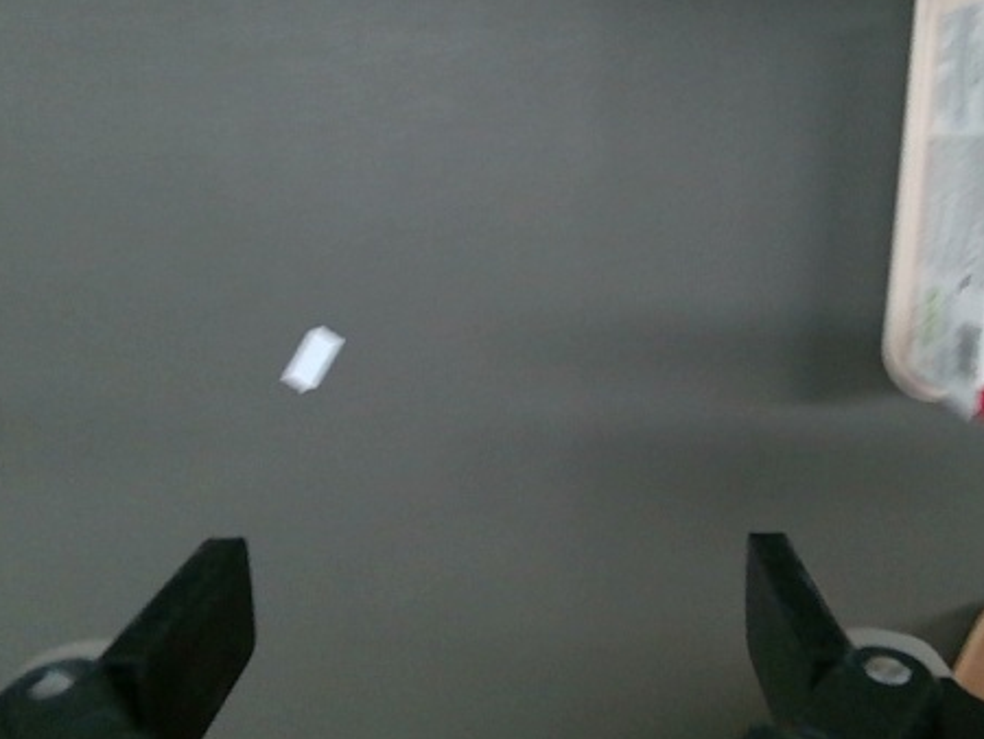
Q: Could you tell me how far to the left or right the small white scrap seen at 311,359 is from the fingers? In cm, please. A rough figure will do.
A: 13 centimetres left to line up with the small white scrap seen at 311,359.
Q: Forward distance along the gripper's pointing direction, fingertips to the small white scrap seen at 311,359? In cm, please. A rough figure will do.
A: That'd be 34 centimetres.
